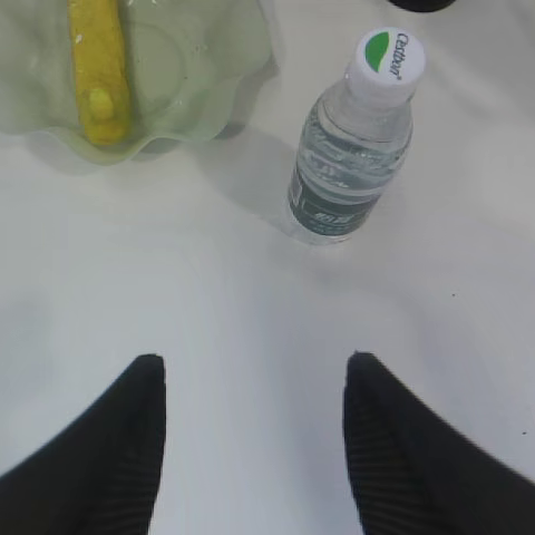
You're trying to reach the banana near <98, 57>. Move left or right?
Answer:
left
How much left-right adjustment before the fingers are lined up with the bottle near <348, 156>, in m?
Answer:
right: 0.049
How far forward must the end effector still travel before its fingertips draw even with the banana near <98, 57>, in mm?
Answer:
319
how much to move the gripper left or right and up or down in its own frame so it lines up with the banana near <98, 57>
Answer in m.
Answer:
left: 0.111, up: 0.059
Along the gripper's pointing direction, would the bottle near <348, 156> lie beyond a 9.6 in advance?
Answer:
No
